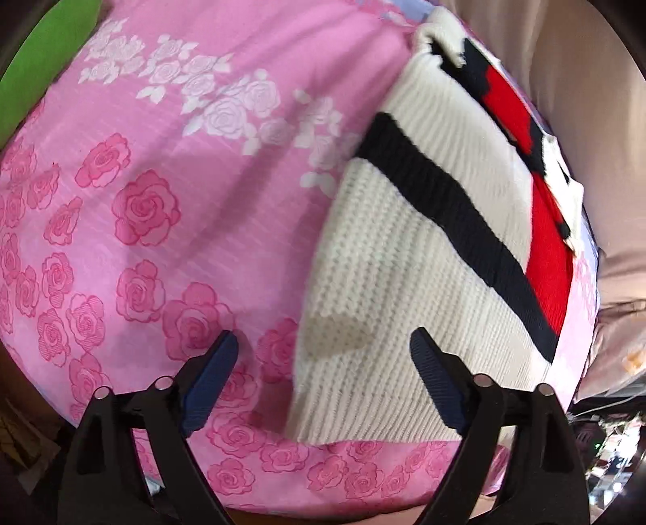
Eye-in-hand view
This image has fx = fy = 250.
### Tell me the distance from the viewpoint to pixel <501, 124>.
About 8.4 in.

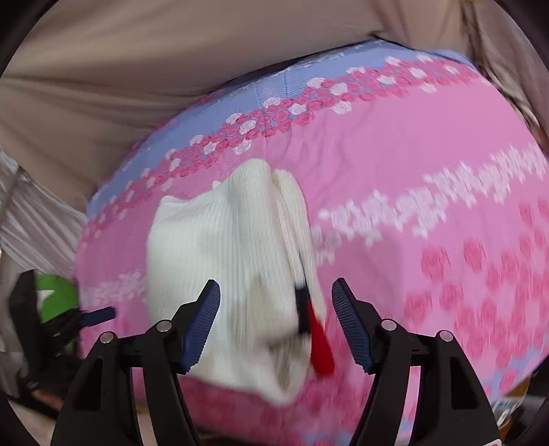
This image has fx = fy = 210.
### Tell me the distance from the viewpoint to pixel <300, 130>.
About 12.9 in.

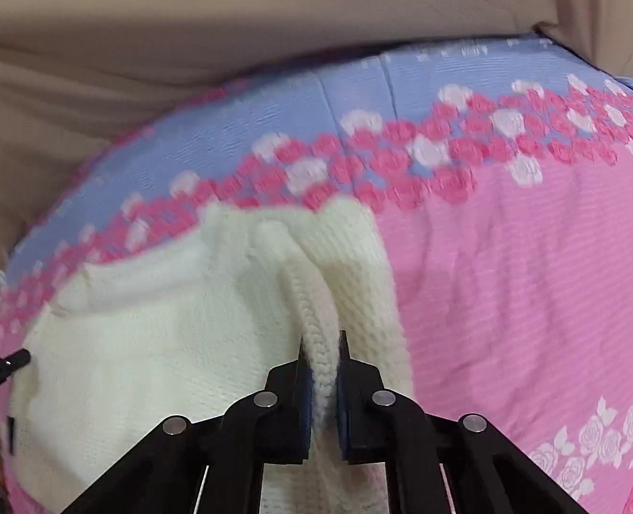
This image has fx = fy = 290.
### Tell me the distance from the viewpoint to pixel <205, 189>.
About 11.0 in.

